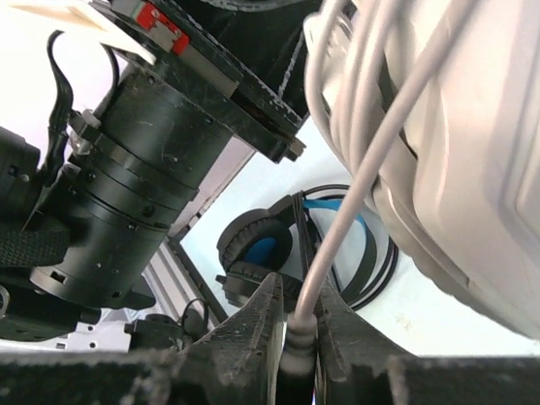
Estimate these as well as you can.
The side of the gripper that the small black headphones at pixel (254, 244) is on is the left.
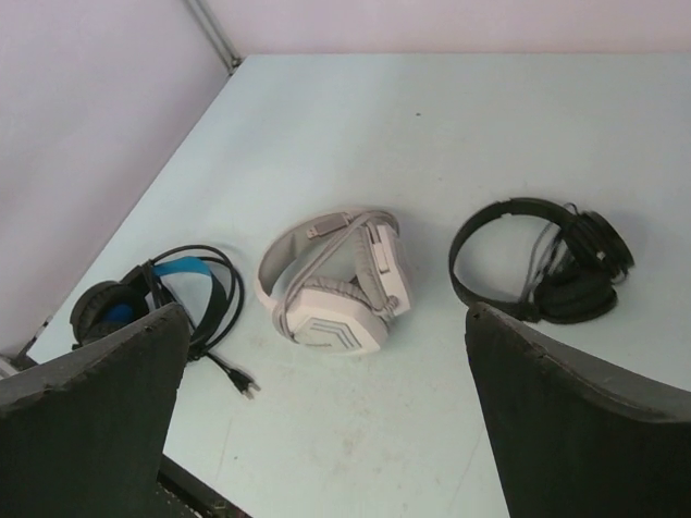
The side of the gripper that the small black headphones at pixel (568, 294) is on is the right.
